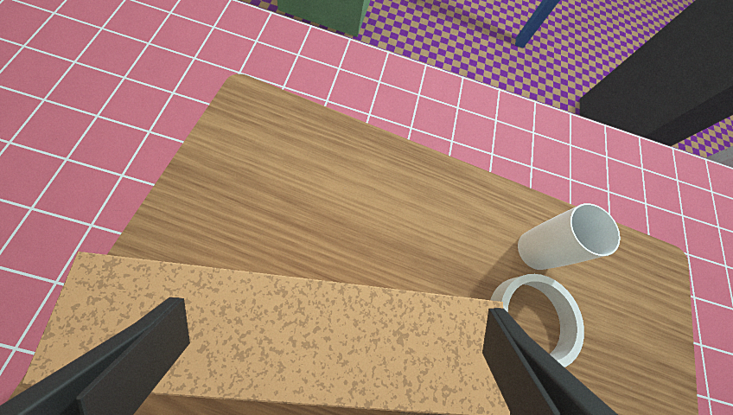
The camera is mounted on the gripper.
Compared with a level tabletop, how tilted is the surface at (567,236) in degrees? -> 90°
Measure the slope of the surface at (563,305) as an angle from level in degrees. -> 90°
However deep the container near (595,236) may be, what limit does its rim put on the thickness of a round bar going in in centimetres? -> 5 centimetres
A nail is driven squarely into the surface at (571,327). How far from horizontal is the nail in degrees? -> 0°
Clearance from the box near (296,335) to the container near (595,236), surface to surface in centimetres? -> 13 centimetres
